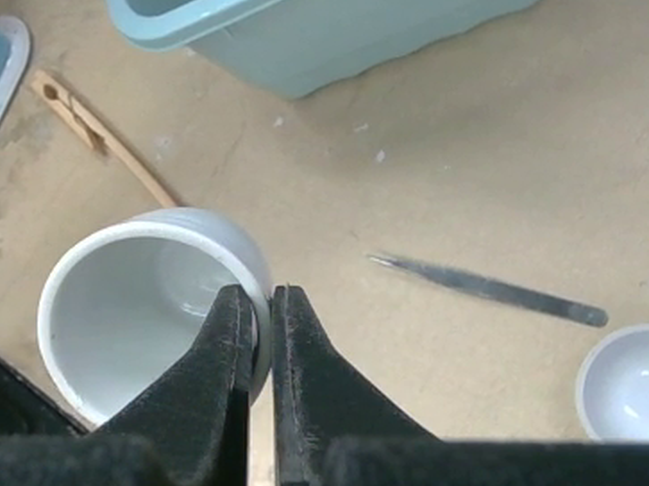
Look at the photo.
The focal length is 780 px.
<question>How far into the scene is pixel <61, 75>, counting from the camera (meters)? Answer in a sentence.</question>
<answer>Pixel <61, 75> appears at a camera distance of 0.554 m.</answer>
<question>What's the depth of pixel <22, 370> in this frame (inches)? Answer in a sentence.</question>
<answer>The range from the camera to pixel <22, 370> is 20.1 in.</answer>
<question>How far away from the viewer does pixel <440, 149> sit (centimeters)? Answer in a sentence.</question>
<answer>The depth of pixel <440, 149> is 43.2 cm.</answer>
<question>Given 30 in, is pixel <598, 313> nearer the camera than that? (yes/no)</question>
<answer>yes</answer>
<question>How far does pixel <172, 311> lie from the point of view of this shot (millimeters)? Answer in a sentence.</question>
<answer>The estimated depth of pixel <172, 311> from the camera is 166 mm.</answer>
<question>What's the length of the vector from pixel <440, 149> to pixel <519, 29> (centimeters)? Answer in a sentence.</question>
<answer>The distance separating pixel <440, 149> and pixel <519, 29> is roughly 7.8 cm.</answer>
